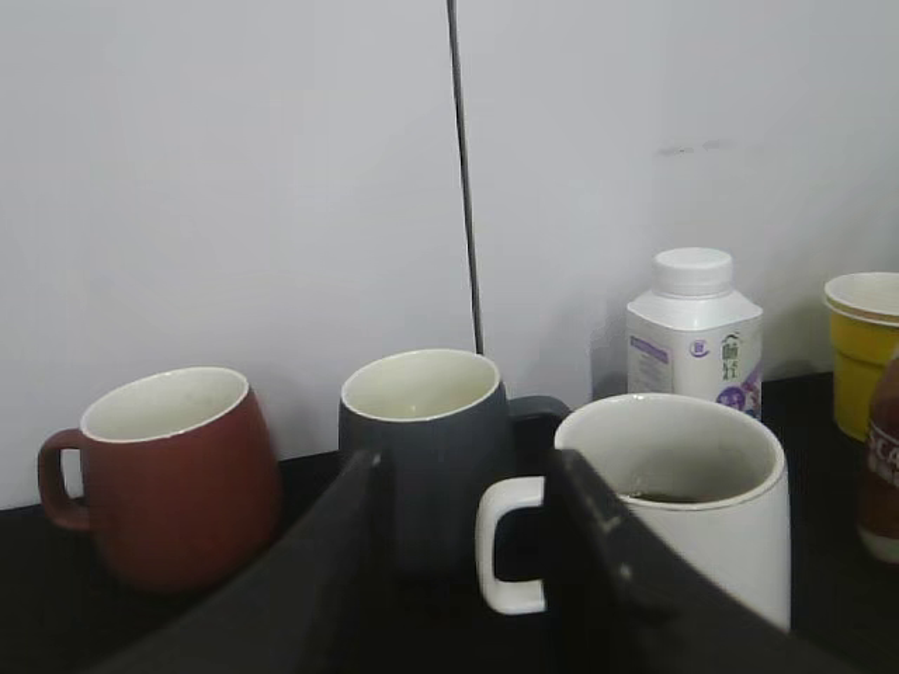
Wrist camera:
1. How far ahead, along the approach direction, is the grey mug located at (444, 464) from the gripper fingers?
16.0cm
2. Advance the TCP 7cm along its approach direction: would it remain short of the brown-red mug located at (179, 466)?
yes
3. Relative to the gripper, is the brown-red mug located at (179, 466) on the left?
yes
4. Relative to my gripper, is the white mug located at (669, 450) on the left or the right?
right
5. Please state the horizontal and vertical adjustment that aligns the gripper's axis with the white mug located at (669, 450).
8.0cm right, 6.7cm down
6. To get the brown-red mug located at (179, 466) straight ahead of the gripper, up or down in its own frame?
down
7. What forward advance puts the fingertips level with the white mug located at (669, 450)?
12.8cm
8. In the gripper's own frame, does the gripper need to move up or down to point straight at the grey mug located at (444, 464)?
down
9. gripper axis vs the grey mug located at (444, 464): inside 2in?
no
